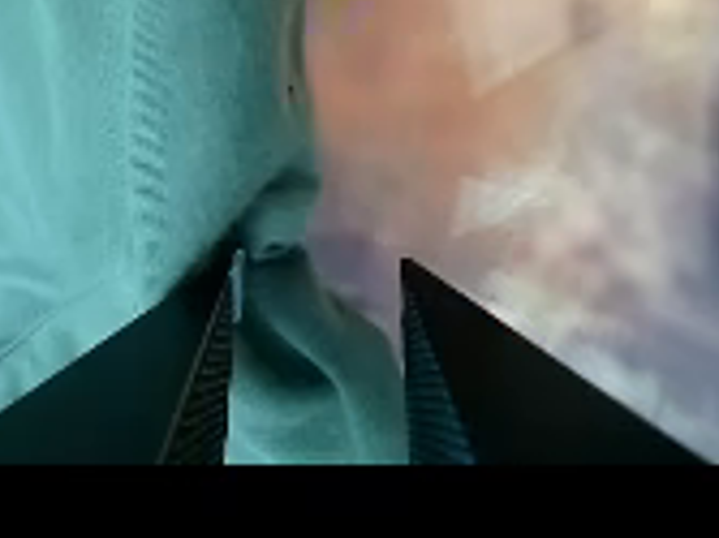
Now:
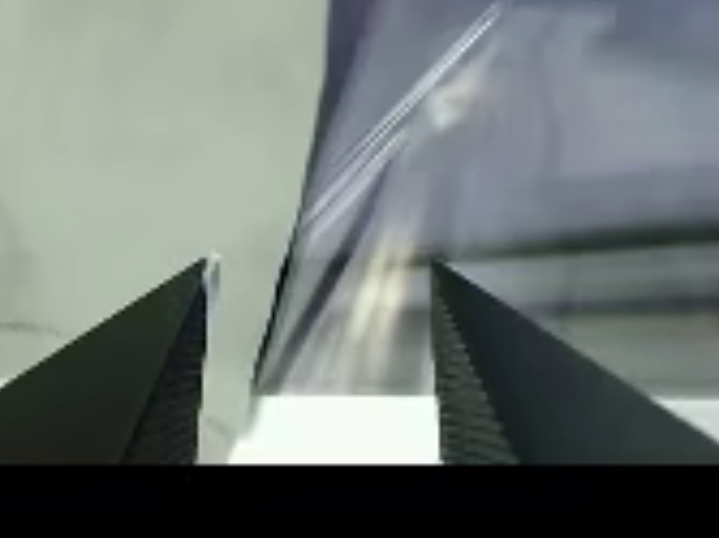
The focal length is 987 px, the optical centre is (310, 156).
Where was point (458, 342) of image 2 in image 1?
on the gripper
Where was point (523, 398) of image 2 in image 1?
on the gripper
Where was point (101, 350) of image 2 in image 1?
on the gripper
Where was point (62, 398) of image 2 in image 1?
on the gripper
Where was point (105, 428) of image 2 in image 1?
on the gripper
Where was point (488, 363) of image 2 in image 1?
on the gripper
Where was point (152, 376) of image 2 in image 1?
on the gripper
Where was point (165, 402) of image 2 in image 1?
on the gripper
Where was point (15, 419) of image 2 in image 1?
on the gripper
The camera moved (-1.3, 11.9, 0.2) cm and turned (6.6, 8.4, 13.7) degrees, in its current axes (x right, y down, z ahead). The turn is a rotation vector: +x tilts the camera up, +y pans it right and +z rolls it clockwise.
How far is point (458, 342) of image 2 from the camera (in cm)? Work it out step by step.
Match in image 1: it moves with the camera, so can't triangulate
Depth by eye ≈ 17.0 cm
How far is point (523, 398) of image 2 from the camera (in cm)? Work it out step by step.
Match in image 1: it moves with the camera, so can't triangulate
Depth by eye ≈ 14.0 cm
